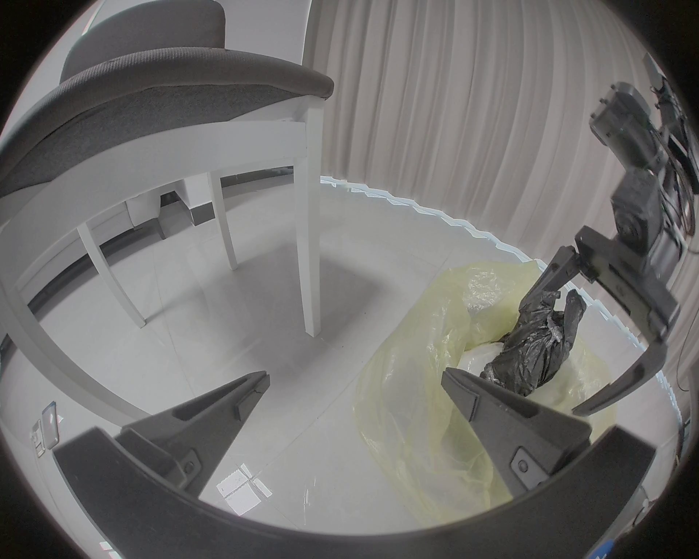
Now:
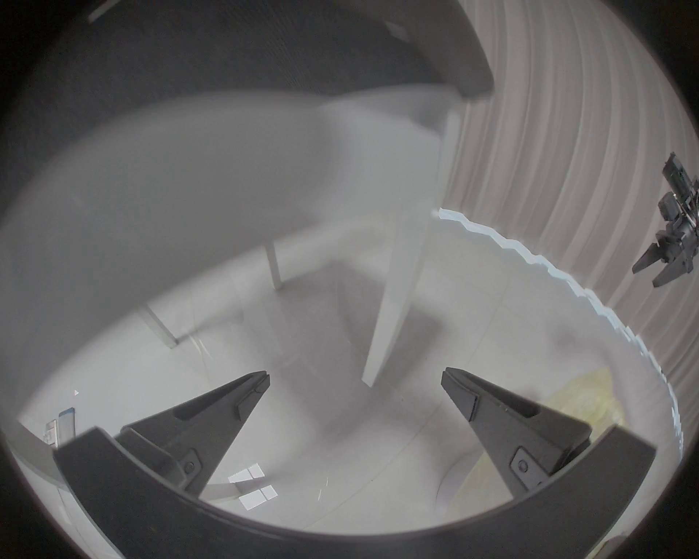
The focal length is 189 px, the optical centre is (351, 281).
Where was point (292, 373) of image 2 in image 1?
[246, 334]
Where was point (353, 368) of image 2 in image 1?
[299, 325]
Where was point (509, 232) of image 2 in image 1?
[455, 211]
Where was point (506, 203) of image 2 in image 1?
[450, 185]
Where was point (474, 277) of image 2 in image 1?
[416, 248]
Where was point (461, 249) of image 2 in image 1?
[407, 228]
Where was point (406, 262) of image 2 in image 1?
[302, 205]
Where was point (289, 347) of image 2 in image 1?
[243, 314]
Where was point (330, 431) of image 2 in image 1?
[278, 378]
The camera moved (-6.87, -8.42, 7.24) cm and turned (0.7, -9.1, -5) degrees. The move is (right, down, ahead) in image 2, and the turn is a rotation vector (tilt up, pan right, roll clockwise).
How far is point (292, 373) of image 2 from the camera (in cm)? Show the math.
Match in image 1: (246, 334)
Lens distortion: too large to triangulate
Estimated depth: about 36.7 cm
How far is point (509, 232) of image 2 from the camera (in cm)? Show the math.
Match in image 1: (455, 211)
Lens distortion: too large to triangulate
Estimated depth: about 92.1 cm
